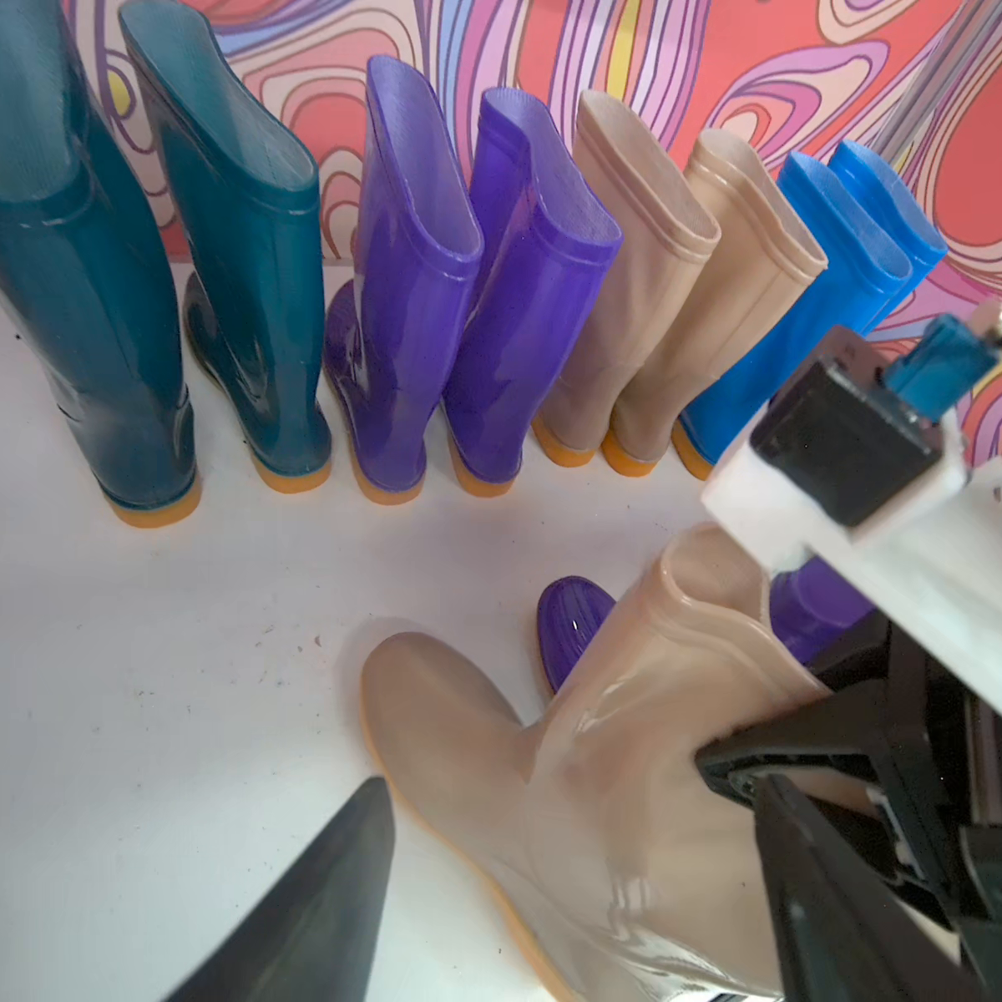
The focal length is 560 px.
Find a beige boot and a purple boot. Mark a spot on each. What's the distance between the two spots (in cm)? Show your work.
Beige boot: pixel (635, 179), depth ≈ 37.6 cm
Purple boot: pixel (396, 315), depth ≈ 32.7 cm
Gap in the image plane ≈ 17.6 cm
Depth gap = 37.6 - 32.7 = 4.9 cm
Total distance = √(gap in the image plane² + depth gap²) = √(17.6² + 4.9²) = 18.3 cm
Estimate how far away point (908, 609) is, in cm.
12.5
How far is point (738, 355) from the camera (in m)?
0.464
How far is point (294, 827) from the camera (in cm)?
35.1
